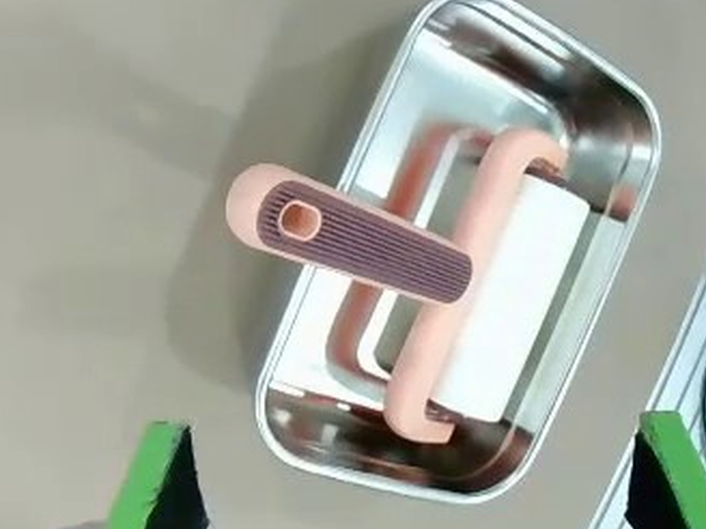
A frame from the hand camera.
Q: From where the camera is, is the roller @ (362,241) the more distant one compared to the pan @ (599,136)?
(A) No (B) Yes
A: (A) No
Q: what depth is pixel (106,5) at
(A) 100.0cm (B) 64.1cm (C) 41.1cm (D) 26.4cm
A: (D) 26.4cm
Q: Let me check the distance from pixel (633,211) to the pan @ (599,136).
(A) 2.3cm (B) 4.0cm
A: (B) 4.0cm
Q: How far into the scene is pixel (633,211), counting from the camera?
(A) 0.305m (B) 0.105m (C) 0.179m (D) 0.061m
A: (A) 0.305m
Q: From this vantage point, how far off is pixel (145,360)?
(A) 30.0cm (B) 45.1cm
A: (A) 30.0cm
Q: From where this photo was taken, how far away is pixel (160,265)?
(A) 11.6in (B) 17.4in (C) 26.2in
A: (A) 11.6in
